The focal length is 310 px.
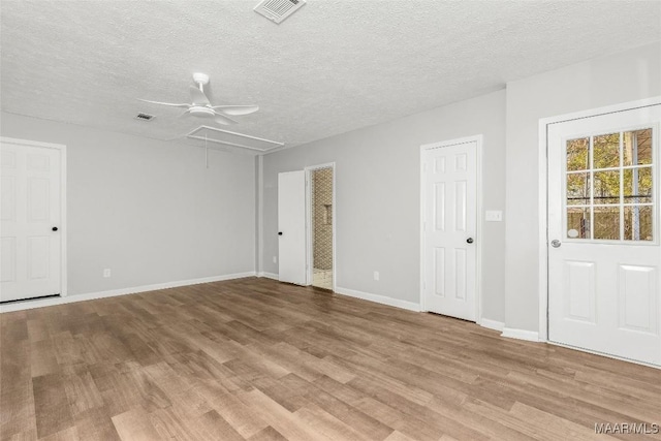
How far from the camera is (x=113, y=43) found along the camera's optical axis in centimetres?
250

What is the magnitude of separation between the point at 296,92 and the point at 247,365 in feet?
9.22

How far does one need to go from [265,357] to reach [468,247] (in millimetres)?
2596

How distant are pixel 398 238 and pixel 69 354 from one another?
3.80 metres

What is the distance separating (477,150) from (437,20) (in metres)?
1.80

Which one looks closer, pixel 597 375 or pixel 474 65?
pixel 597 375

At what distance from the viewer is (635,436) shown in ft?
5.73

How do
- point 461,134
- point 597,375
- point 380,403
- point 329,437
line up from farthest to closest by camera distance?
1. point 461,134
2. point 597,375
3. point 380,403
4. point 329,437

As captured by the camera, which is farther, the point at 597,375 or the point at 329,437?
the point at 597,375

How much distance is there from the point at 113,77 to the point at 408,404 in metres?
3.85

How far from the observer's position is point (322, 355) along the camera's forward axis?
2.77m

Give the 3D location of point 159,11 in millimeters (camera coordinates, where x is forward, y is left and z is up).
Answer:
(2148, 1169, 1427)

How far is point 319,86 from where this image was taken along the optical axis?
3367mm

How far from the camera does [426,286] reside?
163 inches

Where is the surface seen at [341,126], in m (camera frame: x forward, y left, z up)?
(4.82, -0.17, 1.44)

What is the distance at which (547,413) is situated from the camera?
193cm

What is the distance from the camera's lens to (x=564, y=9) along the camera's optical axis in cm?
216

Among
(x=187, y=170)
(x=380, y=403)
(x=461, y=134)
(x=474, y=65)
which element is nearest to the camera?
(x=380, y=403)

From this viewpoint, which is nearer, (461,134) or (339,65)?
(339,65)

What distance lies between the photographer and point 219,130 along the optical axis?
492 centimetres

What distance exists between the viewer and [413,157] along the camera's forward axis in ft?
13.9

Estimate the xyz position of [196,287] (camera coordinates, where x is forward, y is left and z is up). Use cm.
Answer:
(562, 239, -120)

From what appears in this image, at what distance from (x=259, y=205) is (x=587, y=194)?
18.2 ft
